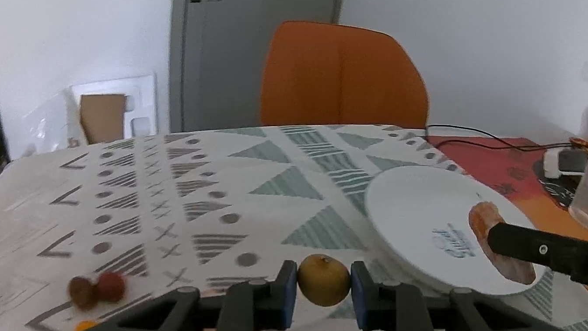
If the arm drove the camera straight at either of the small yellow-brown round fruit at (323, 277) or the red fruit at (111, 283) at the same speed, which would leave less time to stop before impact? -> the small yellow-brown round fruit
If the small yellow-brown round fruit at (323, 277) is dragged toward the red fruit at (111, 283), which side of the small yellow-brown round fruit at (323, 277) leads, left or right? -> left
Going sideways from the right border of the picture to the red fruit at (111, 283), would the path cross the small yellow-brown round fruit at (323, 277)'s horizontal position? -> yes
